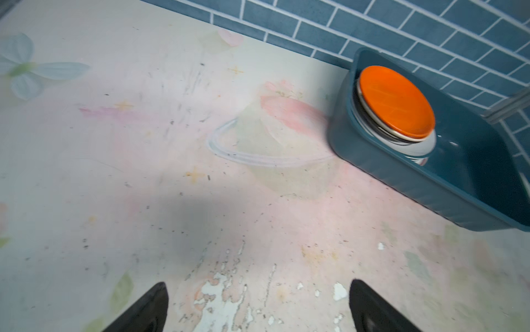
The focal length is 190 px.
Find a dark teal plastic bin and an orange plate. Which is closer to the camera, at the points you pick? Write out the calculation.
Dark teal plastic bin: at (468, 183), depth ≈ 38.3 cm
Orange plate: at (396, 100), depth ≈ 33.0 cm
Comparison: 33.0 < 38.3
Closer: orange plate
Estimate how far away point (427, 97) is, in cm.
39.1
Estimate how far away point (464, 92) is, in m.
0.548
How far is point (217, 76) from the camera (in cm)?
33.0
